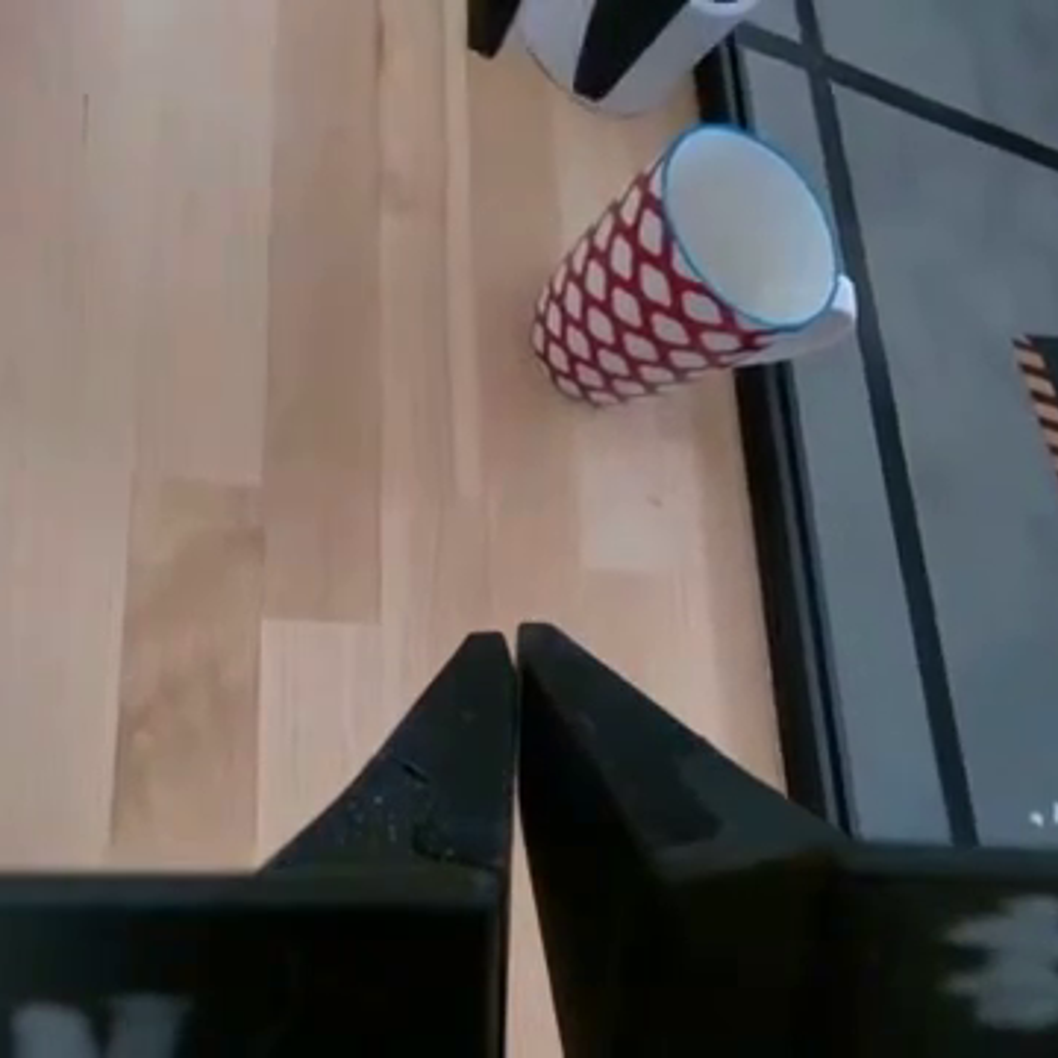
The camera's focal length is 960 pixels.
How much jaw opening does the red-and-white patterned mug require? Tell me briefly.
Around 77 mm, I'd say.

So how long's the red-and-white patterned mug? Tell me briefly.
It measures roughly 113 mm.

